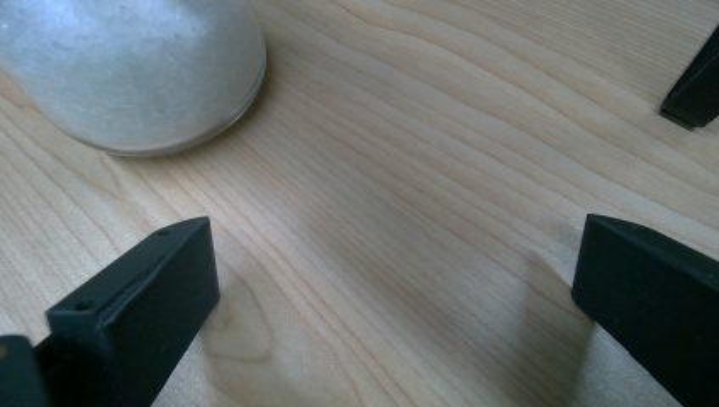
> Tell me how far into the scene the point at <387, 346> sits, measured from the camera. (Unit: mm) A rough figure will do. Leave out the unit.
105
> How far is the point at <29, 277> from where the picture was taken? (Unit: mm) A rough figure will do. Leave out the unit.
114
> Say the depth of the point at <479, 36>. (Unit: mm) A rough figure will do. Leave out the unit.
161
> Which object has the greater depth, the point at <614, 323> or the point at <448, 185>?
point at <448, 185>
